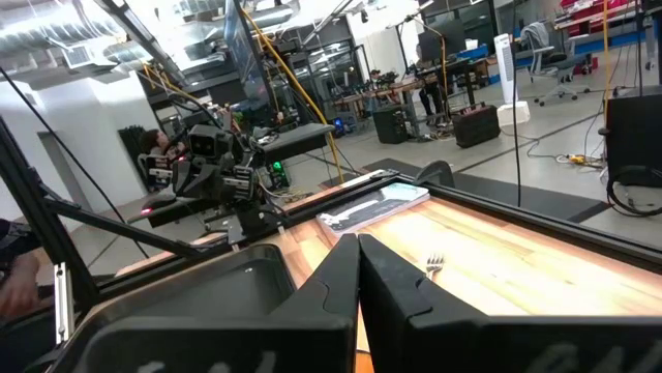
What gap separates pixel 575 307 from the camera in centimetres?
32.6

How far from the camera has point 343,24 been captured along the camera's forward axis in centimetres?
532.4

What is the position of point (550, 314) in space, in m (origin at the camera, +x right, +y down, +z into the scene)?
(0.218, 0.124, 0.325)

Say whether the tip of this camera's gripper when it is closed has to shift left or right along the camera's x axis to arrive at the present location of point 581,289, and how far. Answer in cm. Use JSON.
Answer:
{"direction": "right", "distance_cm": 25.3}

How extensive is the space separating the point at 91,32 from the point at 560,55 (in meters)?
5.732

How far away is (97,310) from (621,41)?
18.983ft

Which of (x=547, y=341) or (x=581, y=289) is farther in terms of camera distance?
(x=581, y=289)

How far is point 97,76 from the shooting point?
4801 mm

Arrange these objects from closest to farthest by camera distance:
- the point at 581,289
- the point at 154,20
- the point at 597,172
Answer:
the point at 581,289
the point at 597,172
the point at 154,20

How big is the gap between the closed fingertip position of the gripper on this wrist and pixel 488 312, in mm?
313

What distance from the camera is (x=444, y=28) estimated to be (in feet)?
13.644

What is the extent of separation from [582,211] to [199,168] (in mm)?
2178

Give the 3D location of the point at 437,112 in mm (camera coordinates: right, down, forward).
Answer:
(1505, -1047, 4622)

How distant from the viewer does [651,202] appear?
1.788 m

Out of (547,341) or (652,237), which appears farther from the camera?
(652,237)

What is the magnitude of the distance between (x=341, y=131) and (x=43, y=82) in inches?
170.42

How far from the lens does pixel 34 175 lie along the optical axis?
2.013ft

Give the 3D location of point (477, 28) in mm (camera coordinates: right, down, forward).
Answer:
(2284, -2442, 5086)

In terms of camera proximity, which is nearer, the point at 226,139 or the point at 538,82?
the point at 226,139

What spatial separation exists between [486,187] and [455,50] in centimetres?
237.1

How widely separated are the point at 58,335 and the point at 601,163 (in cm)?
310.6

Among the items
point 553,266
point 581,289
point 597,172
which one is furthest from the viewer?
point 597,172

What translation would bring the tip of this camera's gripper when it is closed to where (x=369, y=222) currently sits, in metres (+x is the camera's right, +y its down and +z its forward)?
(0.070, 0.047, 0.542)

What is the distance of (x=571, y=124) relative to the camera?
3.423 m

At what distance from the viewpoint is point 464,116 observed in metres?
3.570

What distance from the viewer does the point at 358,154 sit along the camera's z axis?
191.24 inches

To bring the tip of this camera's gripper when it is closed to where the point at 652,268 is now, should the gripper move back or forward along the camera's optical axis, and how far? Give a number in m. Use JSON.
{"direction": "forward", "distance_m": 0.231}
